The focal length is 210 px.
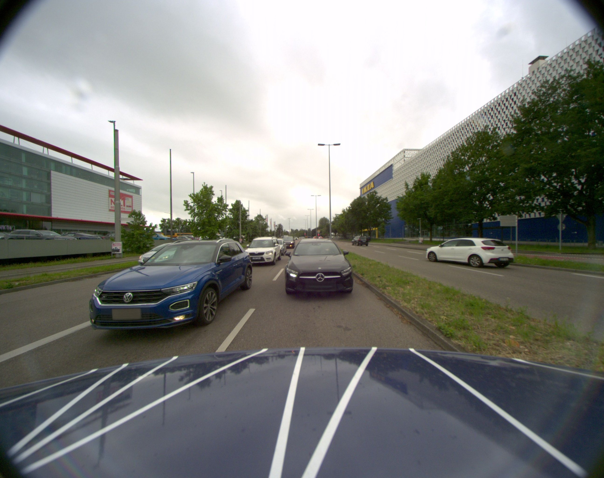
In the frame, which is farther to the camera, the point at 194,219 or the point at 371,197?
the point at 371,197

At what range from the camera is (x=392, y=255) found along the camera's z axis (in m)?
18.1

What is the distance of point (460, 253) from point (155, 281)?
1292cm

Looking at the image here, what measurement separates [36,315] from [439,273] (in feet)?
41.7

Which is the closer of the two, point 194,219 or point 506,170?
point 506,170

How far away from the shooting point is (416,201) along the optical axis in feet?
134

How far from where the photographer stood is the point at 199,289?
361 centimetres

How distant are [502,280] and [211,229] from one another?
33.5 metres

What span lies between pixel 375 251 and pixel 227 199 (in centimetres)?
2959

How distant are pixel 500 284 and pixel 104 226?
10750 cm

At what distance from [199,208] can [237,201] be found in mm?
17369

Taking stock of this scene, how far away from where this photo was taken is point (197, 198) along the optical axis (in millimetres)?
33627

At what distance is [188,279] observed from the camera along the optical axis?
3.74 m

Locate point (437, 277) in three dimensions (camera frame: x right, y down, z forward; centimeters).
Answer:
(519, 140, 821)

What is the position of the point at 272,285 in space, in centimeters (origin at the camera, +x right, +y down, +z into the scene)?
(-108, 154, 740)

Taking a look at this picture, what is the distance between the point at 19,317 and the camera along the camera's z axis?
16.3 feet

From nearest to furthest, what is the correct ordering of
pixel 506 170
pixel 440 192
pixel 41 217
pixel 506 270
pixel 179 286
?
pixel 179 286
pixel 506 270
pixel 506 170
pixel 440 192
pixel 41 217

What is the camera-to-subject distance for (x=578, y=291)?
611 centimetres

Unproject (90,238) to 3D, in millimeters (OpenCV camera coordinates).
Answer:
(-21088, -252, 21050)

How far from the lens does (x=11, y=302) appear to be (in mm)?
6340

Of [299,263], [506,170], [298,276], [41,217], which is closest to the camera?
[298,276]

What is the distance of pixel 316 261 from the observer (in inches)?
233

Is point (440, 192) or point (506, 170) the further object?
point (440, 192)
